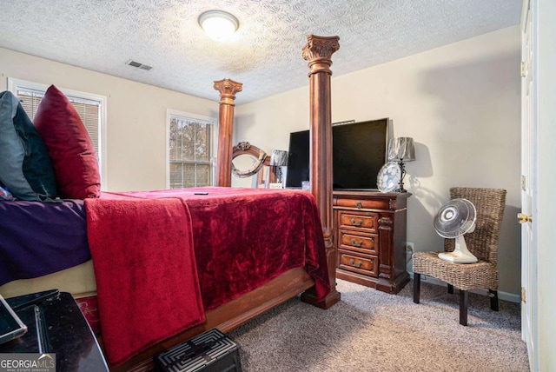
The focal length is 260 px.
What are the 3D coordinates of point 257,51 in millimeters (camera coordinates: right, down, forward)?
(-231, -1518, 2988)

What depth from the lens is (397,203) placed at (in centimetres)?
265

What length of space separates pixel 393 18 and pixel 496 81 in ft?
3.85

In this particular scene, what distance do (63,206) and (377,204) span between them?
2494mm

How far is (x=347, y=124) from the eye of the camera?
3465 millimetres

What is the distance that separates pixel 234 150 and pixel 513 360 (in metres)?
3.73

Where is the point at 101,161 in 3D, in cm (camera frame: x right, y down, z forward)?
(-242, -34, 362)

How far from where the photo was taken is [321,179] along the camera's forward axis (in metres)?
2.23

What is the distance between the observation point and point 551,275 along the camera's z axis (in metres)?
0.89

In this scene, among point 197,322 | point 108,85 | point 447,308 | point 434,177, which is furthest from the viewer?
point 108,85

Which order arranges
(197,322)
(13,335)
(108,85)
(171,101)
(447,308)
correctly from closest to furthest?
1. (13,335)
2. (197,322)
3. (447,308)
4. (108,85)
5. (171,101)

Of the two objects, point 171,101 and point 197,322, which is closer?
point 197,322

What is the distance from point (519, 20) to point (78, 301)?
3.74m

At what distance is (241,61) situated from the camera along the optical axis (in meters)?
3.24

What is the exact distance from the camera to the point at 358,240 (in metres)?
2.86

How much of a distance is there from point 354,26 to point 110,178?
11.7 ft

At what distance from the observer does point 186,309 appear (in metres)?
1.34

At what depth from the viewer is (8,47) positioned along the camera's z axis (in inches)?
113

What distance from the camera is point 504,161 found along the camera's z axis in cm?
247

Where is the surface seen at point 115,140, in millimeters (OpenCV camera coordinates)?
(-2306, -649, 3760)

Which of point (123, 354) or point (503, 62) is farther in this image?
point (503, 62)

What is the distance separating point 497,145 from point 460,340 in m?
1.81

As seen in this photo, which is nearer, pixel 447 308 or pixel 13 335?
pixel 13 335
